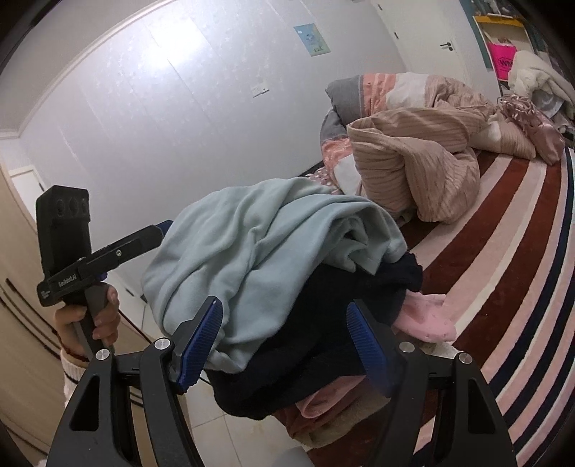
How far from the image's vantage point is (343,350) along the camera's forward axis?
16.6 centimetres

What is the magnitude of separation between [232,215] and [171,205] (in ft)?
6.127

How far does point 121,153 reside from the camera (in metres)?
1.412

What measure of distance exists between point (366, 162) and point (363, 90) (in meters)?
0.610

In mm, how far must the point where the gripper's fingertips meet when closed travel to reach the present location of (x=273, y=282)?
35

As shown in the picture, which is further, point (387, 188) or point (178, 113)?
point (178, 113)

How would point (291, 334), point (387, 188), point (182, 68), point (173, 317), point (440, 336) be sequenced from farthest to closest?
point (182, 68) → point (387, 188) → point (440, 336) → point (291, 334) → point (173, 317)

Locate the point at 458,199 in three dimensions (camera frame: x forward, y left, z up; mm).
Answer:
(378, -405, 103)

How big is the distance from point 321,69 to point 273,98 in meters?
0.683

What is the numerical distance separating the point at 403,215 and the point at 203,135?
1.766 meters

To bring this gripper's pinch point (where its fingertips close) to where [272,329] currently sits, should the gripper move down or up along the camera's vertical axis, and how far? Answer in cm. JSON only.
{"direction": "down", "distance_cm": 2.6}

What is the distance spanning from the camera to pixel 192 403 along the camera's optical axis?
89.7cm

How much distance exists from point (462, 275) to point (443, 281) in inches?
1.86

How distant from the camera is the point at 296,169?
2131 mm

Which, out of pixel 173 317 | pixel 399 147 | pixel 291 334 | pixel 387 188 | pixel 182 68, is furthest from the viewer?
pixel 182 68

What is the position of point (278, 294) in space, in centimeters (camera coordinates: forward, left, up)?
(16.0, 0.2, -3.6)

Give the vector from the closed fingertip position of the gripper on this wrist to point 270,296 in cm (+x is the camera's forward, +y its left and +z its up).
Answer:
(3.2, 1.0, -0.2)

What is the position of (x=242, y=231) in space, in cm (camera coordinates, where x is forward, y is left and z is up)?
(18.8, 3.3, 1.1)

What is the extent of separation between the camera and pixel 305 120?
1951mm

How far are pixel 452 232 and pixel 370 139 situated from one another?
0.294m

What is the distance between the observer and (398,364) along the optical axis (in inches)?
2.49

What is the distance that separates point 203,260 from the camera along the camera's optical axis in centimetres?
16.2

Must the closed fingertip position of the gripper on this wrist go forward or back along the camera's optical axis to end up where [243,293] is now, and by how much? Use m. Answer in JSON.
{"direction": "forward", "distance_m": 0.040}

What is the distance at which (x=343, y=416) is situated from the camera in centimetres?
20.2

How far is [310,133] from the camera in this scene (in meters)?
2.030

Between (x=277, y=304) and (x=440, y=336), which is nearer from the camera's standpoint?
(x=277, y=304)
